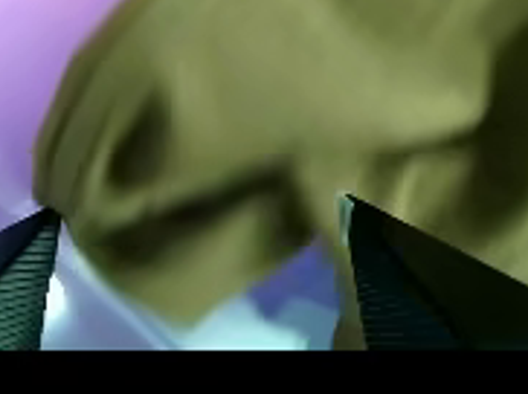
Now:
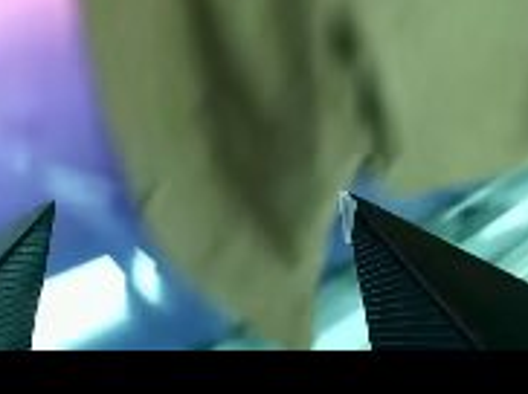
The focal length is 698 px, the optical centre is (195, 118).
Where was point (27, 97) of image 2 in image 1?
out of view
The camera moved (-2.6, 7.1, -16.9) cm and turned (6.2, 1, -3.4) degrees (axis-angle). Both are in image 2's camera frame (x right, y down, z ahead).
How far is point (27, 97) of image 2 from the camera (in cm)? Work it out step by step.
In image 1: out of view, so can't triangulate
Estimated depth ≈ 32.2 cm
